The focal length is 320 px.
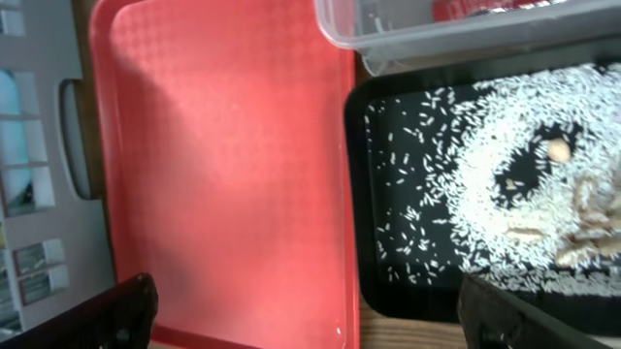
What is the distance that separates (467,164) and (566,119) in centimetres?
7.1

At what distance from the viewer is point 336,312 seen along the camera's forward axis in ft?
1.005

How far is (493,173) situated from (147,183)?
0.358m

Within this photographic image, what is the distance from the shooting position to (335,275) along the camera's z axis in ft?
0.991

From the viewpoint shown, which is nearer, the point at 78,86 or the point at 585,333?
the point at 585,333

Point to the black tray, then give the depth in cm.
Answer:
(364, 281), 25.7 cm

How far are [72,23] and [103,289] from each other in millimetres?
333

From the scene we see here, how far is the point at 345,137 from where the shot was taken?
0.794 ft

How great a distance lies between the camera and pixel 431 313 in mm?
247

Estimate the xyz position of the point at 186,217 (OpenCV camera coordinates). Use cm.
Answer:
(-13.6, 4.9, 35.6)

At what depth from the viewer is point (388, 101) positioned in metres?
0.265

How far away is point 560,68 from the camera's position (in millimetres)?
221

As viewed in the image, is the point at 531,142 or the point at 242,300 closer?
the point at 531,142

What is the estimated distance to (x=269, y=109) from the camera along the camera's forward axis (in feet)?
0.999

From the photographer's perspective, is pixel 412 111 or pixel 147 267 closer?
pixel 412 111

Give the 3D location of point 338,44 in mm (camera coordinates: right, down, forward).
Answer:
(17, -72, 174)

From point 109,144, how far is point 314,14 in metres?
0.281

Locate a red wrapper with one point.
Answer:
(466, 10)

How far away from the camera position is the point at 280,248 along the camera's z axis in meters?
0.319
